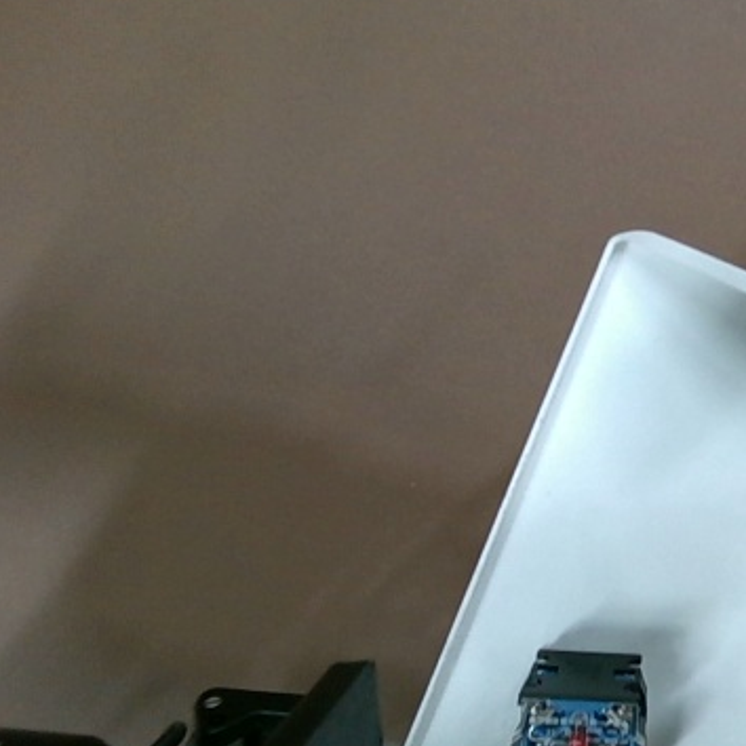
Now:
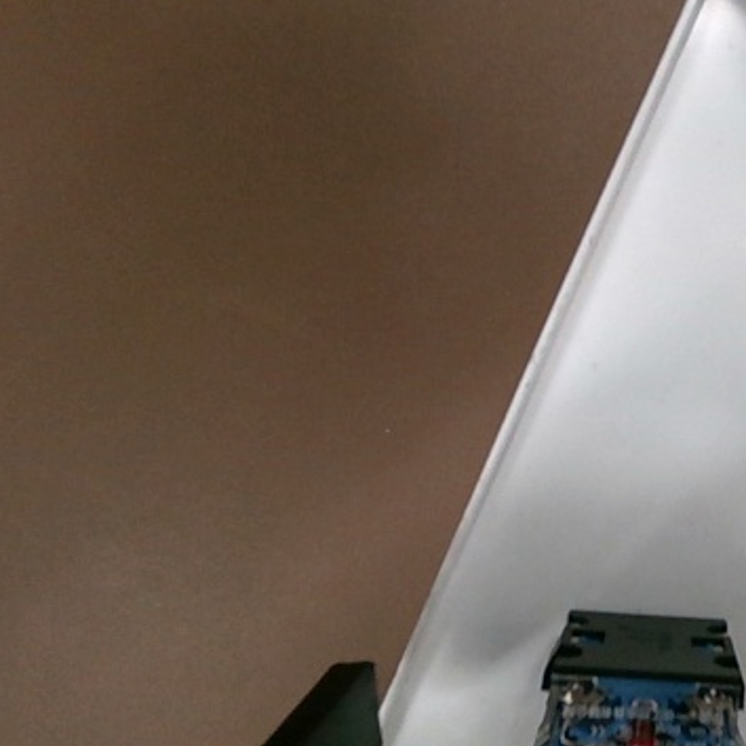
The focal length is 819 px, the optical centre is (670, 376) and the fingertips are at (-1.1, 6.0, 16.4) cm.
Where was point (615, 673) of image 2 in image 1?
[561, 697]
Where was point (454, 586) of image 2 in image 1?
[462, 634]
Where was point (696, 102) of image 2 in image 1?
[610, 320]
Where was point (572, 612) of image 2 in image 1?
[539, 650]
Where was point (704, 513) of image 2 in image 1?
[628, 586]
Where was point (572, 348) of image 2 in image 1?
[532, 484]
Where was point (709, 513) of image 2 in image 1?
[631, 586]
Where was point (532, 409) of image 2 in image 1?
[508, 525]
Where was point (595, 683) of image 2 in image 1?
[548, 703]
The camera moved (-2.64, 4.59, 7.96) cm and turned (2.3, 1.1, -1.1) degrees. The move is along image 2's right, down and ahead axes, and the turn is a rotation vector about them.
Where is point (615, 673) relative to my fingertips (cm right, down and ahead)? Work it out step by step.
In image 1: (561, 697)
Lens distortion: small
Without the rotation = (561, 697) rotated by (-2.3, -1.1, 1.1) degrees = (536, 734)
Parallax in x = 536 − 615 = -79 px
Pixels from centre = 536 − 670 = -134 px
Depth = (focal length × move right − pixels from centre × move ahead) / parallax = (819 × (-2.64) − (-134) × 7.96) / (-79) = (-2162.16 − (-1066.64)) / (-79) = -1095.52 / (-79) = 13.9 cm
Right of the camera = (x − centre x) × depth / focal length = (615 − 670) × 13.9 / 819 = -0.9 cm
Down from the camera = (y − centre y) × depth / focal length = (673 − 376) × 13.9 / 819 = 5.0 cm
From the fingertips = (right, down, depth) − fingertips = (-0.9, 5.0, 13.9) − (-1.1, 6.0, 16.4) = (0.2, -1.0, -2.5) cm
Between the fingers? maybe
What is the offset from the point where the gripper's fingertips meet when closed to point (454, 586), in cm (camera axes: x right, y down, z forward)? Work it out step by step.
In image 1: (462, 634)
Lens distortion: small
Without the rotation = (462, 634) rotated by (-2.3, -1.1, 1.1) degrees = (437, 668)
Parallax in y = 668 − 586 = 82 px
Pixels from centre = 668 − 376 = 292 px
Depth = (focal length × move down − pixels from centre × move ahead) / parallax = (819 × 4.59 − 292 × 7.96) / 82 = (3759.21 − 2324.32) / 82 = 1434.89 / 82 = 17.5 cm
Right of the camera = (x − centre x) × depth / focal length = (454 − 670) × 17.5 / 819 = -4.6 cm
Down from the camera = (y − centre y) × depth / focal length = (586 − 376) × 17.5 / 819 = 4.5 cm
From the fingertips = (right, down, depth) − fingertips = (-4.6, 4.5, 17.5) − (-1.1, 6.0, 16.4) = (-3.5, -1.5, 1.1) cm
Between the fingers? maybe
